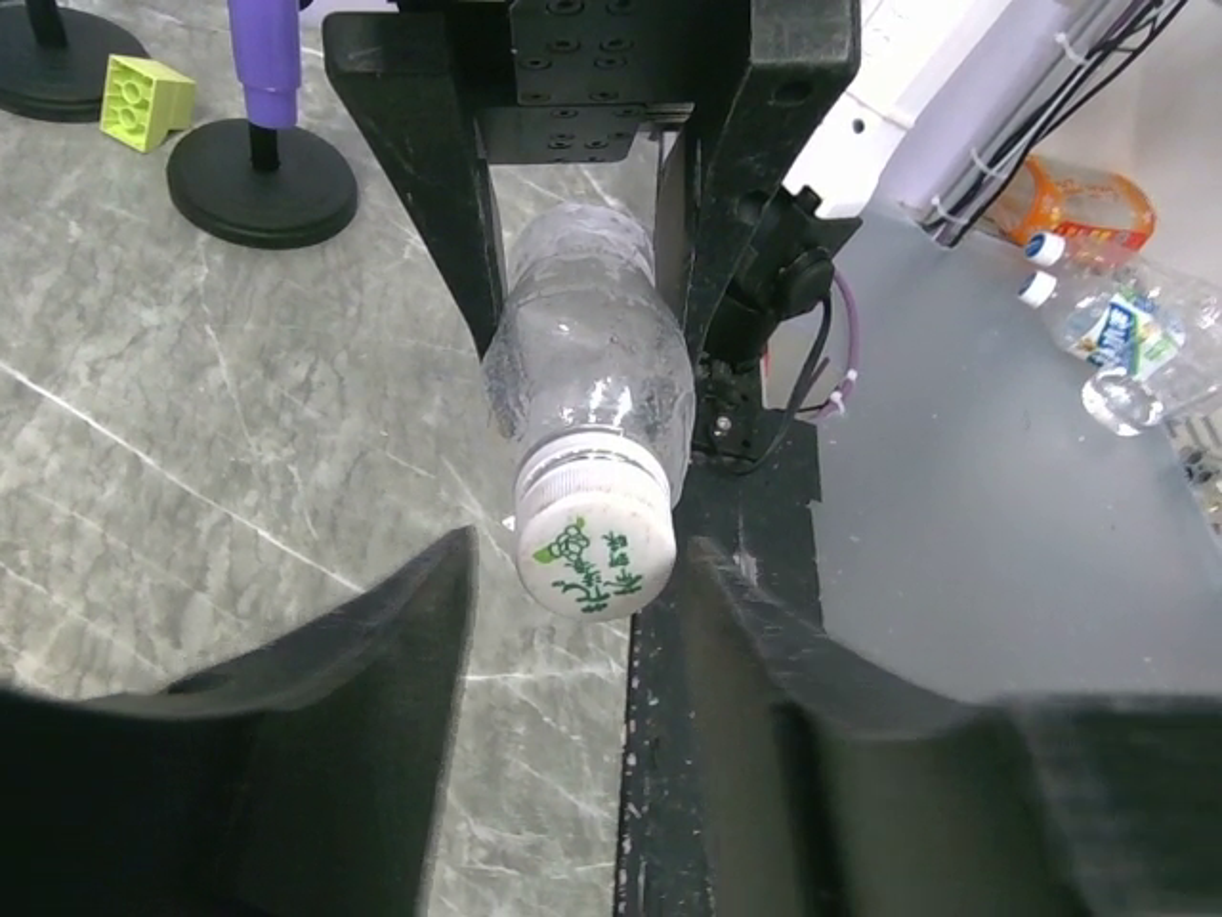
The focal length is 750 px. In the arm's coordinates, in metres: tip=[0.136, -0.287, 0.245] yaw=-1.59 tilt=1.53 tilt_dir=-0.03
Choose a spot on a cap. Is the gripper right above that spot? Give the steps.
Cap: pixel (592, 495)
Spot straight below the gripper: (578, 552)
Gap right in the picture ≈ -0.004 m
Gap up in the picture ≈ -0.001 m
Picture right, in the arm's axes = (cos(yaw), sin(yaw)) = (cos(-1.59), sin(-1.59)) = (-0.019, -1.000)
Picture up, in the arm's axes = (-sin(yaw), cos(yaw)) = (1.000, -0.019)
Move = gap right × picture right + gap up × picture up = -0.004 × (-0.019, -1.000) + (-0.001) × (1.000, -0.019) = (-0.001, 0.004) m
New position = tip + move = (0.136, -0.287) + (-0.001, 0.004) = (0.135, -0.283) m
Length of the move = √((-0.001)² + 0.004²) = 0.004 m
Lined up (within 0.02 m)? 0.004 < 0.02, so yes
